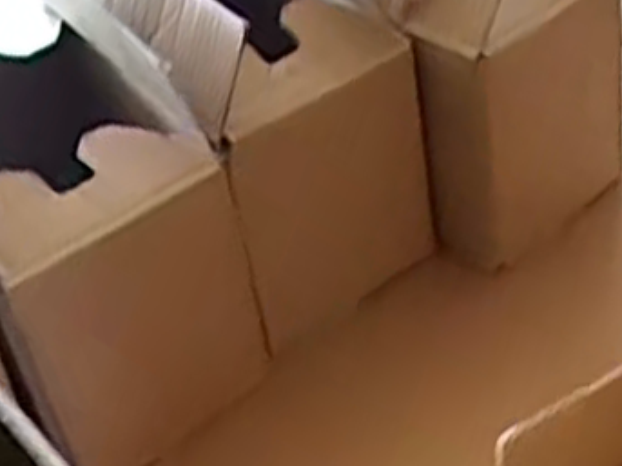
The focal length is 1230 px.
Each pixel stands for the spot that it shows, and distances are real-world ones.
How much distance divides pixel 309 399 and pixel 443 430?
91mm

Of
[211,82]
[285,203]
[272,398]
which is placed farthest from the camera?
[272,398]

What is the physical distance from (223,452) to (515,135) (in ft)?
0.899

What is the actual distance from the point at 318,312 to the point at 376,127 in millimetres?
130

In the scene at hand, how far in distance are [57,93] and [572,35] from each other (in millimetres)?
318

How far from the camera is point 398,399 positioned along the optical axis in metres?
0.803

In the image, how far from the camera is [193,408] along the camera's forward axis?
0.775 meters

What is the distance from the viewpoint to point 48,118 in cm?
75.8

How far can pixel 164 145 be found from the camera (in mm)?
648

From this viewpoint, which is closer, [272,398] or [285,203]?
[285,203]

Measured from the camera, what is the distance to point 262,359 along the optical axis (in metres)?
0.770

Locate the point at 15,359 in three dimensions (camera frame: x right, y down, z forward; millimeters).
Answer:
(-140, 60, 607)

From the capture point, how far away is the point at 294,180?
704mm

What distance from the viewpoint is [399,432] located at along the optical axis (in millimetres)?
814

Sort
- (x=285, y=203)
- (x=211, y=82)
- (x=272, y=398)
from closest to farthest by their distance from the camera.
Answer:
1. (x=211, y=82)
2. (x=285, y=203)
3. (x=272, y=398)

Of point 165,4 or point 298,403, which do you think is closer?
point 165,4

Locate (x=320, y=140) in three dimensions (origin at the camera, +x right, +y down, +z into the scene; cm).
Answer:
(0.5, -5.2, 69.1)

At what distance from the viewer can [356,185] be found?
2.360ft

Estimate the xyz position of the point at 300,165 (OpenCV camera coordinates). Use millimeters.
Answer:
(-6, -38, 699)

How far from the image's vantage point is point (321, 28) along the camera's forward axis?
0.717 m

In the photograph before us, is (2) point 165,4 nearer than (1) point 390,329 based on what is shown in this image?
Yes

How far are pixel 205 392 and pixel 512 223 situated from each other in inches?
8.61

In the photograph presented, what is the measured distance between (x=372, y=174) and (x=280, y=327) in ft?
0.382
